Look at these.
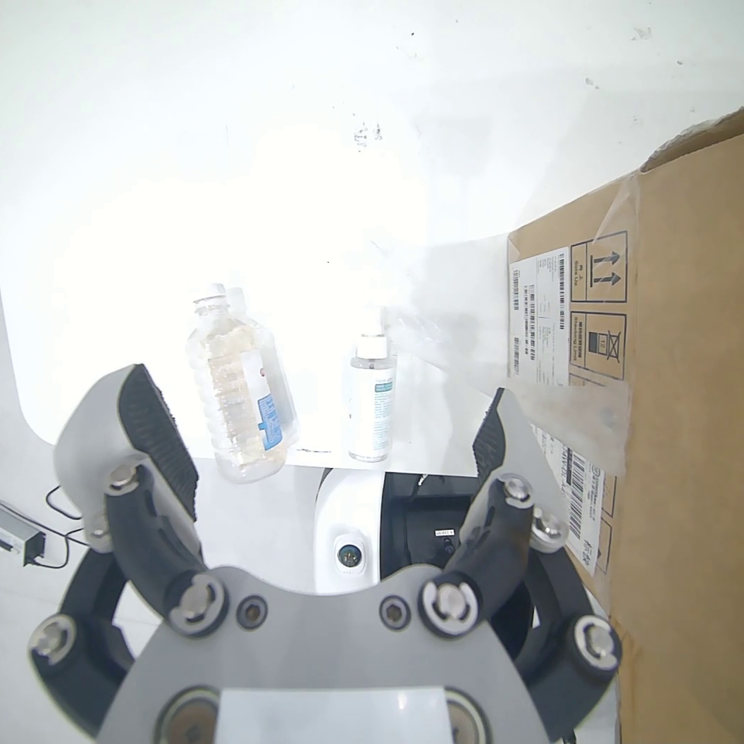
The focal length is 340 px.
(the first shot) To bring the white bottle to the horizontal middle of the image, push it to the right.
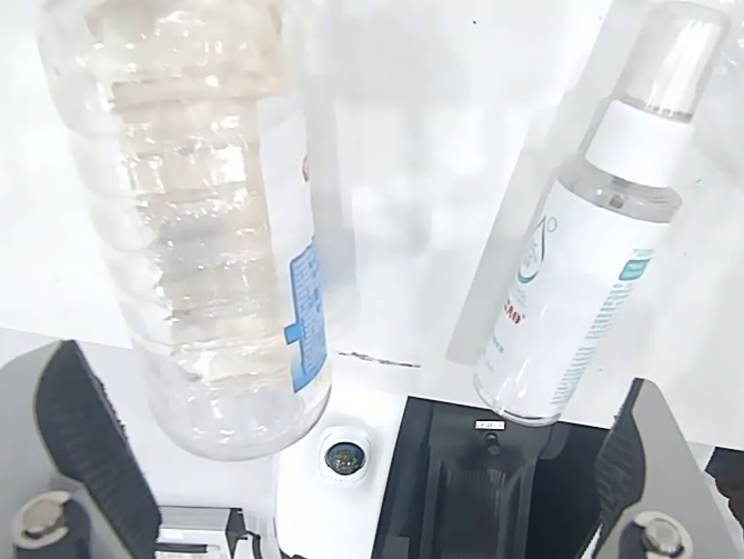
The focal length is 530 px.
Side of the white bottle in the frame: right.
